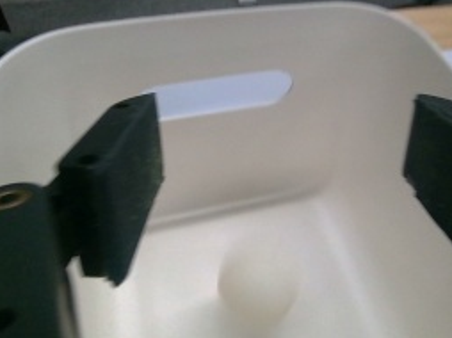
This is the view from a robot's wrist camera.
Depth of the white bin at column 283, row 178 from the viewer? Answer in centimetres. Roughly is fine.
Somewhere near 27 cm.
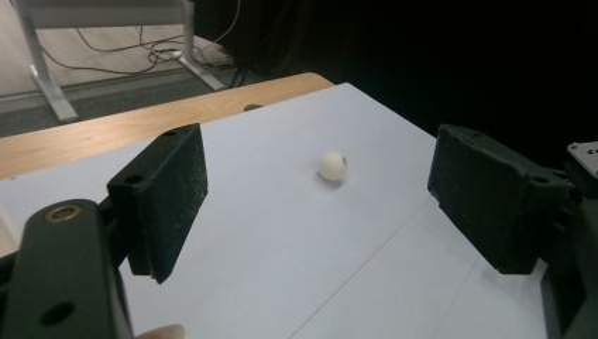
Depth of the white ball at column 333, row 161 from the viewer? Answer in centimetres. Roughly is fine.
Somewhere near 41 cm.
